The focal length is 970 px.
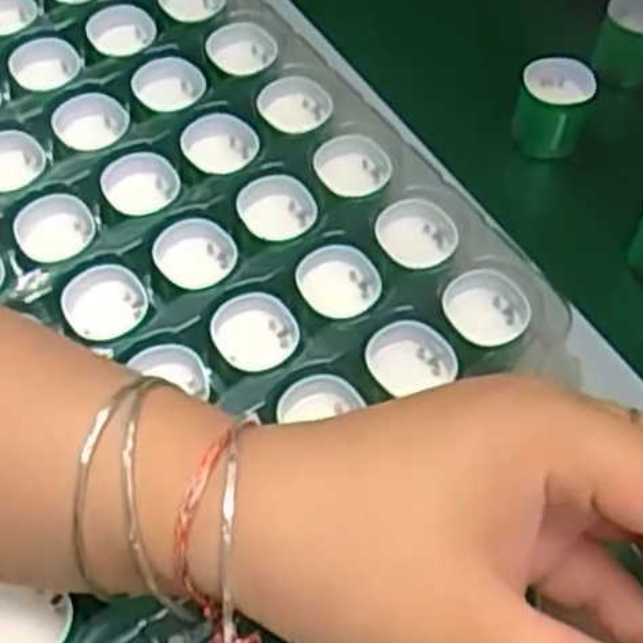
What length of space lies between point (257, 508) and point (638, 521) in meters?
0.085

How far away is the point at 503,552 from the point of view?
21.4 cm

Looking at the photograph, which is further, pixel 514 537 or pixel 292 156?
pixel 292 156

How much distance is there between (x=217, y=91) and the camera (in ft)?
1.255

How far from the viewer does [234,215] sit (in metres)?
0.357

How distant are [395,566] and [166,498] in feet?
0.186

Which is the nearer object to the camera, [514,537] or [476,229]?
[514,537]

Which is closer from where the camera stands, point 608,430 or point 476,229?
point 608,430

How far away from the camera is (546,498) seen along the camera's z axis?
0.217 m

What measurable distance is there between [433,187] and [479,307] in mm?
48

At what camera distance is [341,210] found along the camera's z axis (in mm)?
352

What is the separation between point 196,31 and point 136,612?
24.0cm

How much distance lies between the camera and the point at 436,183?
0.357m

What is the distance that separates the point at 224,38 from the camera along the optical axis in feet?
1.327

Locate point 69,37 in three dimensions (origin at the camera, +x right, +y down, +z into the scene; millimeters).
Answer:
(-106, -120, 401)

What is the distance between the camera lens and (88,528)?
0.238 meters

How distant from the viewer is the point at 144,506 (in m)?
0.232

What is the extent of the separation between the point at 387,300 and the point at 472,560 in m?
0.132

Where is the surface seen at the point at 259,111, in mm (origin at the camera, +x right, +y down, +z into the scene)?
(-25, -85, 388)

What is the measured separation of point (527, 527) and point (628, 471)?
1.00 inches

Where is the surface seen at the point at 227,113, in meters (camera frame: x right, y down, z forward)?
(-0.037, -0.083, 0.380)
